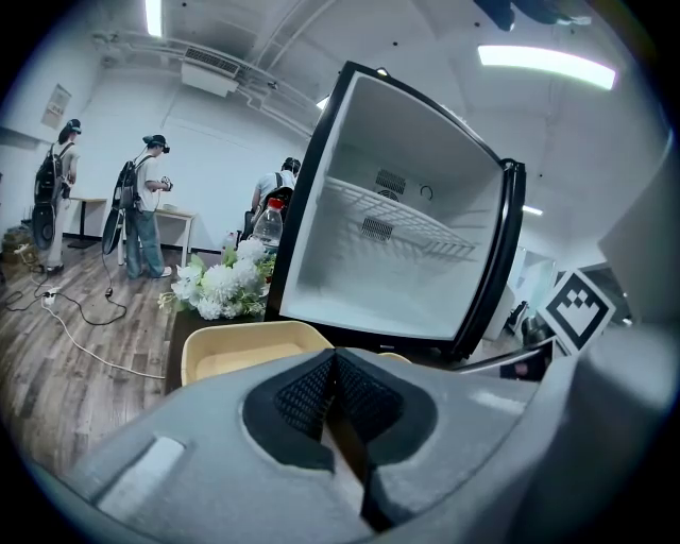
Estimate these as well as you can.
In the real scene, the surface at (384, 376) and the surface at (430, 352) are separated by 0.359 meters, point to point.
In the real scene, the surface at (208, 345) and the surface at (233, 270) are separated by 0.122 meters, point to point.
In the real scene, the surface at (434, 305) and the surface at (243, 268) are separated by 0.449 meters, point to point.
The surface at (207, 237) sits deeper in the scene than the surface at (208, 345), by 2.175 meters.
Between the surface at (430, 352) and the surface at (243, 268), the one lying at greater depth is the surface at (430, 352).
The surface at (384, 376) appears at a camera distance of 0.065 meters.
